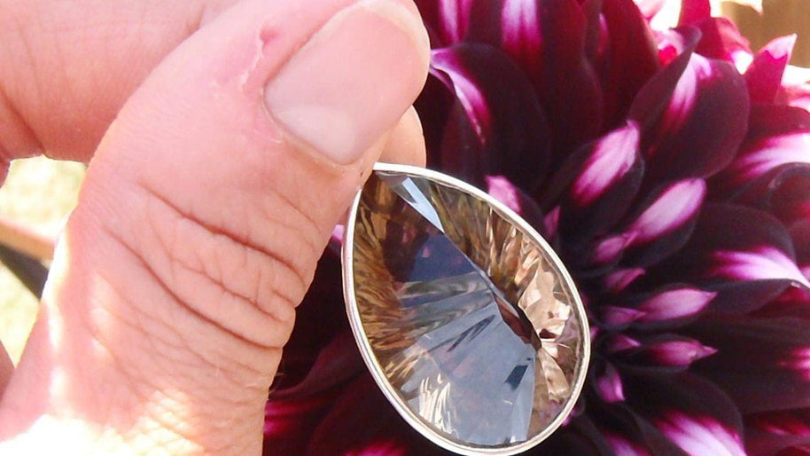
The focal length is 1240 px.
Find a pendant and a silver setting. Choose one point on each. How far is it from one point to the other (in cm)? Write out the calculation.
Pendant: at (463, 313), depth ≈ 12.1 cm
Silver setting: at (377, 364), depth ≈ 11.7 cm
Difference in the image plane ≈ 0.9 cm
Depth difference = 12.1 − 11.7 = 0.4 cm
Distance = √(difference in the image plane² + depth difference²) = √(0.9² + 0.4²) = 1.0 cm
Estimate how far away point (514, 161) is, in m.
0.124
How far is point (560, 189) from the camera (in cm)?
12.4
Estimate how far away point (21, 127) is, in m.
0.141
